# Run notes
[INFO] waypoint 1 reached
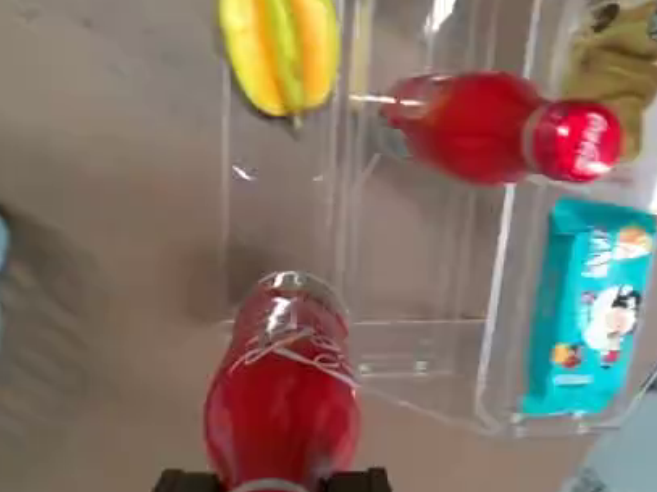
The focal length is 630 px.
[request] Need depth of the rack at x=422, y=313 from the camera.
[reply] Maybe 50.9 cm.
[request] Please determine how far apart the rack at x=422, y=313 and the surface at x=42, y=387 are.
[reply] About 30.2 cm apart.
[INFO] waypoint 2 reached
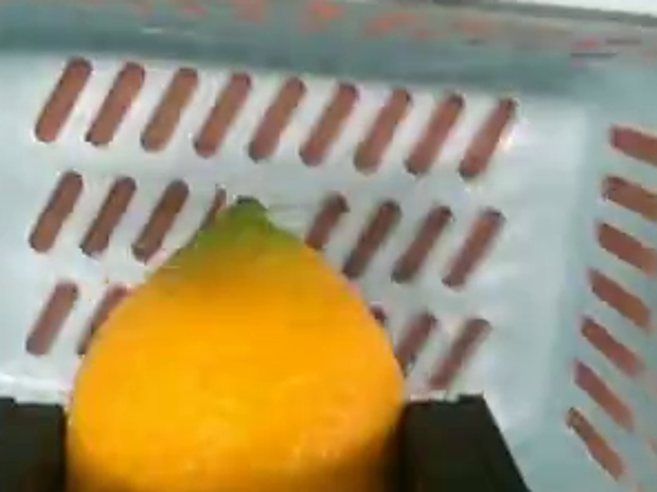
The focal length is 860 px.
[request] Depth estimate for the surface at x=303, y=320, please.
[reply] Approximately 13.7 cm.
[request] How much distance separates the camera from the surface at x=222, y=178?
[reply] I'd say 35.4 cm.
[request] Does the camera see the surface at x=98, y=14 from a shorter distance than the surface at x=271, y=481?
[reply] no
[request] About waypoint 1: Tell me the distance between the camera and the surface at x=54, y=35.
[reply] I'd say 41.2 cm.
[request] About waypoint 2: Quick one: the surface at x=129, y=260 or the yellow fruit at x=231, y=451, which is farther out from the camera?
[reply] I think the surface at x=129, y=260.
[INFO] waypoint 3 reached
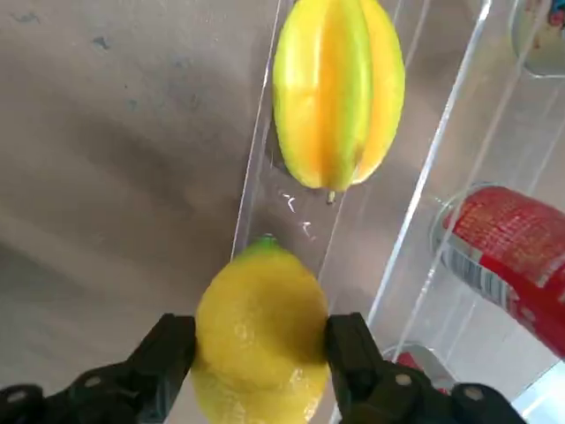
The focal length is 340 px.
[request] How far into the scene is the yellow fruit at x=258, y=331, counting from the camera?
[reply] 12.2 cm.
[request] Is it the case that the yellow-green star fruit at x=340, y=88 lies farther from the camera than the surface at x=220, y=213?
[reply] no
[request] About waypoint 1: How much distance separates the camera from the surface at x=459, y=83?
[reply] Roughly 29.3 cm from the viewpoint.
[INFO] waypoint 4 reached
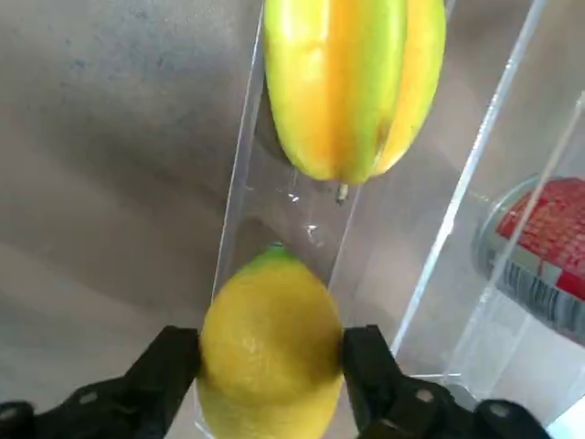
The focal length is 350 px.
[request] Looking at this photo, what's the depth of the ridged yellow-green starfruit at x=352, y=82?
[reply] That's 12.1 cm.
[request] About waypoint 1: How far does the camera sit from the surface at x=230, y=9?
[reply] Estimated at 38.6 cm.
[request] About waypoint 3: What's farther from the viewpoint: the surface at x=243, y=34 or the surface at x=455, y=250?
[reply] The surface at x=243, y=34 is more distant.
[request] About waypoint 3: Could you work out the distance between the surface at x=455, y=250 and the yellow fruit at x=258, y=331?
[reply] About 10.5 cm apart.
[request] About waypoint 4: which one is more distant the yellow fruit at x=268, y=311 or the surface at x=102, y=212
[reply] the surface at x=102, y=212
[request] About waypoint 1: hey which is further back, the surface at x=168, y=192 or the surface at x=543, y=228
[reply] The surface at x=168, y=192 lies farther out.
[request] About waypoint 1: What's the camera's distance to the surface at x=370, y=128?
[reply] Its depth is about 46.7 cm.
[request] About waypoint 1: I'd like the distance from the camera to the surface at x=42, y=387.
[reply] 46.1 cm from the camera.
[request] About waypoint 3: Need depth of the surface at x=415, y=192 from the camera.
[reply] Its depth is about 26.3 cm.
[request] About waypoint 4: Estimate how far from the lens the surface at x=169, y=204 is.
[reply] Depth: 18.2 cm.
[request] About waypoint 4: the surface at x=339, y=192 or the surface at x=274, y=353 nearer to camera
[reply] The surface at x=274, y=353 is the nearer one.
